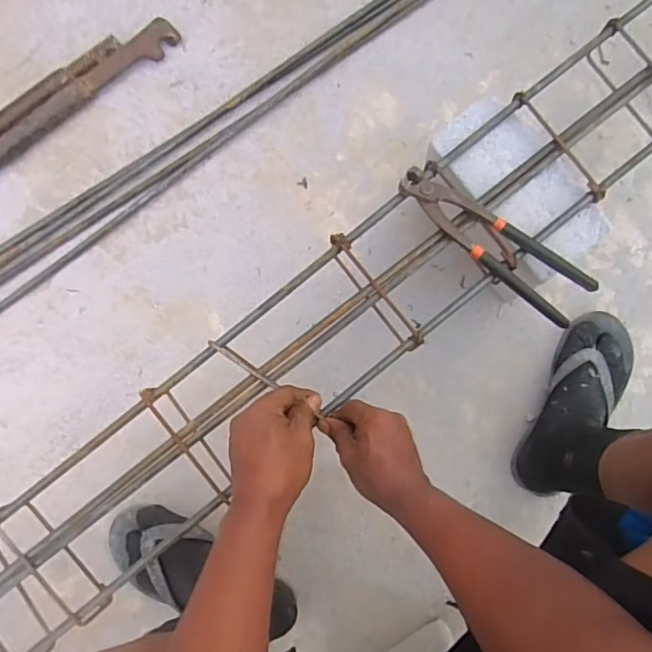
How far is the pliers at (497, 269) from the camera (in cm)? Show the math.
Opposite edges: (400, 191), (565, 318)
Actual size across the line of sight ≈ 21.4 cm
Size in pixels = √((565 − 400)² + (318 − 191)²) = 208 px
Focal length ≈ 540 px
Depth = focal length × actual size / size in pixels = 540 × 21.4 / 208 = 55.6 cm
